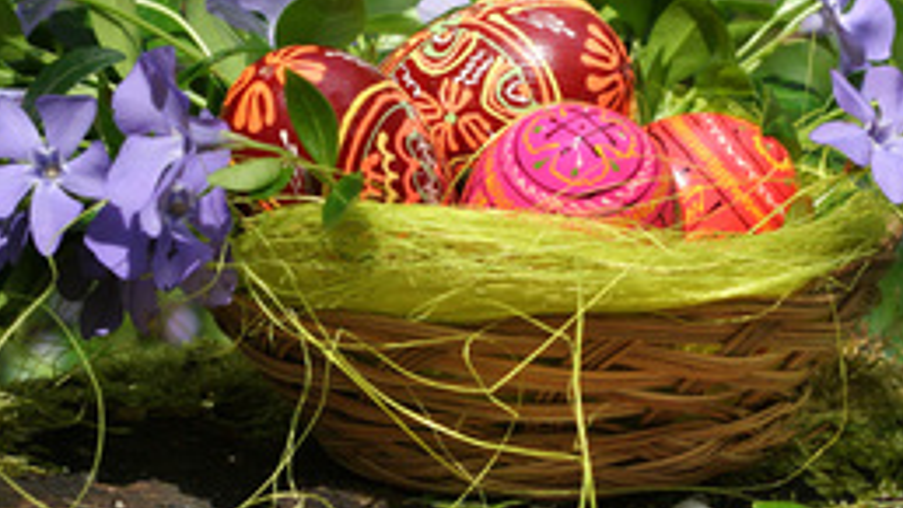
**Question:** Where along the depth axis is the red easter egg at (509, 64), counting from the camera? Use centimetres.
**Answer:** approximately 61.3cm

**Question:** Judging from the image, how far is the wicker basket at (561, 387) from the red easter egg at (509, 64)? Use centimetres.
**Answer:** approximately 8.4cm

